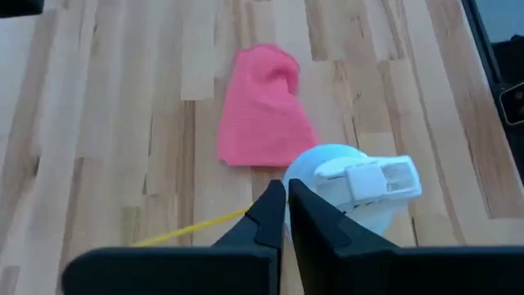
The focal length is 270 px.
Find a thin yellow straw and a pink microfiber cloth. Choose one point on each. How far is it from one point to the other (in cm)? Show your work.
Thin yellow straw: pixel (188, 229), depth: about 29.6 cm
Pink microfiber cloth: pixel (262, 115), depth: about 29.9 cm
Difference in the image plane: about 15.3 cm
Depth difference = 29.9 - 29.6 = 0.3 cm
Straight-line distance = sqrt(difference in the image plane^2 + depth difference^2) = sqrt(15.3^2 + 0.3^2) = 15.3 cm
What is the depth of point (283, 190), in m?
0.094
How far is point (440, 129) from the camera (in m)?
0.320
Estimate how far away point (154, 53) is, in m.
0.363
